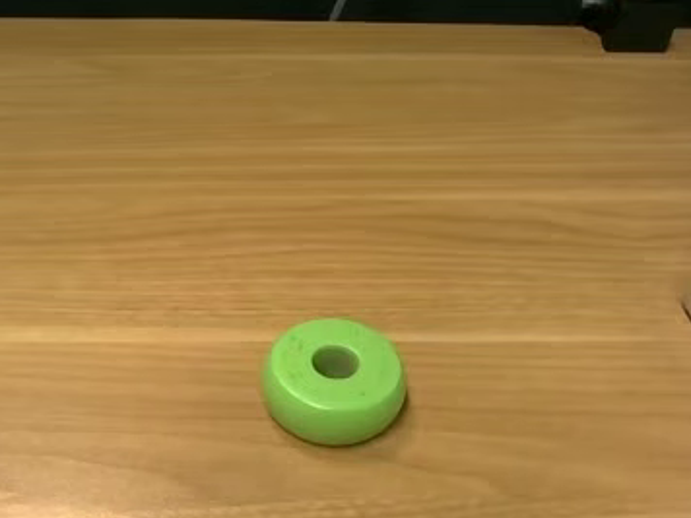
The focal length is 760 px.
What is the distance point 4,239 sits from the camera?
1.139 ft

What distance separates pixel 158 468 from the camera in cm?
25.1

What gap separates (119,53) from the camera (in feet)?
1.732

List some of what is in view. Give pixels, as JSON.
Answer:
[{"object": "light green ring", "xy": [336, 383]}]

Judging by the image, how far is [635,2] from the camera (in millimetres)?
575

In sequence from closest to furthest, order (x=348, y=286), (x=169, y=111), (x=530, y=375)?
(x=530, y=375), (x=348, y=286), (x=169, y=111)

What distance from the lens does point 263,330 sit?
1.031 feet

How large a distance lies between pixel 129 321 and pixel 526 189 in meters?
0.226

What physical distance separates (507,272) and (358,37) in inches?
10.98

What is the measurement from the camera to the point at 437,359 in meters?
0.311

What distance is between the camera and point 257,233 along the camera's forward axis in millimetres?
369

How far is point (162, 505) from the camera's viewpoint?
0.784 feet

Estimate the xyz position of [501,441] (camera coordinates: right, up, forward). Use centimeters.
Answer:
(5.6, -6.6, 27.9)

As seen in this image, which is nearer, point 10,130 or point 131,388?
point 131,388

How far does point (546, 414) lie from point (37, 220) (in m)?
0.249

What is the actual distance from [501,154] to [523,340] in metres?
0.159

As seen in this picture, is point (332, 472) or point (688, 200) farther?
point (688, 200)

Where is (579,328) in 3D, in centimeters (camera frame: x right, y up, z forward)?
(9.8, -3.0, 33.4)
